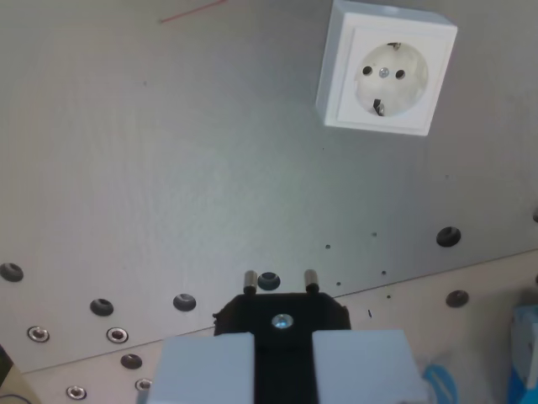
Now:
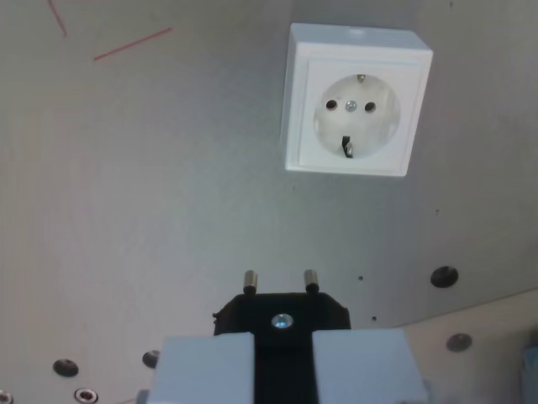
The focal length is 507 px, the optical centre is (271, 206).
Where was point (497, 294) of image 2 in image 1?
[493, 254]
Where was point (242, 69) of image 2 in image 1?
[287, 38]
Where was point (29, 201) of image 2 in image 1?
[87, 148]
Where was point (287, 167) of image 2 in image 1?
[326, 123]
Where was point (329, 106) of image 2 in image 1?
[365, 72]
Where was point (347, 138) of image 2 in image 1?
[378, 101]
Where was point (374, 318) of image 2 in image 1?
[383, 273]
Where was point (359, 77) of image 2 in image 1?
[395, 45]
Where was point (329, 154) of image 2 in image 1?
[365, 112]
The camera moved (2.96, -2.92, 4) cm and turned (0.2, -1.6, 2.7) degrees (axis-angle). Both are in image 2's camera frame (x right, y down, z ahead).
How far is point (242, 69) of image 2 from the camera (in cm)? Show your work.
Same point in image 1: (287, 38)
Lens distortion: small
Without the rotation = (287, 38) rotated by (-0.2, 1.6, -2.7) degrees = (293, 39)
Shift in x = 293 − 242 = 51 px
Pixels from centre = 293 − 271 = 22 px
Depth = (focal length × move right − pixels from centre × move ahead) ÷ shift = (507 × 2.96 − 22 × 4) ÷ 51 = (1500.72 − 88) ÷ 51 = 1412.72 ÷ 51 = 27.7 cm
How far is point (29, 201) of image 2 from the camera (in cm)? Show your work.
Same point in image 1: (87, 148)
Lens distortion: small
Without the rotation = (87, 148) rotated by (-0.2, 1.6, -2.7) degrees = (100, 159)
Shift in x = 100 − 29 = 71 px
Pixels from centre = 100 − 271 = -171 px
Depth = (focal length × move right − pixels from centre × move ahead) ÷ shift = (507 × 2.96 − (-171) × 4) ÷ 71 = (1500.72 − (-684)) ÷ 71 = 2184.72 ÷ 71 = 30.8 cm
